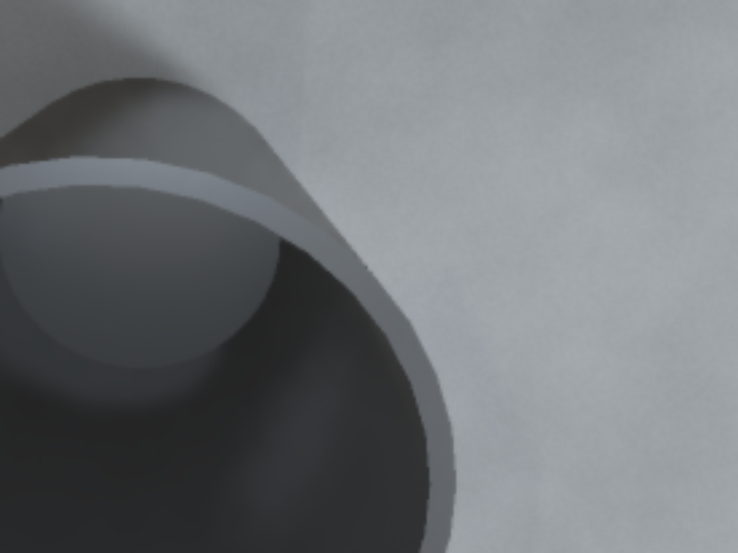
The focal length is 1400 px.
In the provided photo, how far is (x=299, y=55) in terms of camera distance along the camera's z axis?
9.58 inches

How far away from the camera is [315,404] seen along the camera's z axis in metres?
0.212

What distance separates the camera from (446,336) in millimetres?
264

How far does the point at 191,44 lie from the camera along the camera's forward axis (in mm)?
241

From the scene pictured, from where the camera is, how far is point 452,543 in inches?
11.00

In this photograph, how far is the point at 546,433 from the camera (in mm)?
273

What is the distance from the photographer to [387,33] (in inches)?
9.60

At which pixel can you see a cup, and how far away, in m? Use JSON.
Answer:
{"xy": [106, 452], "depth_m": 0.229}
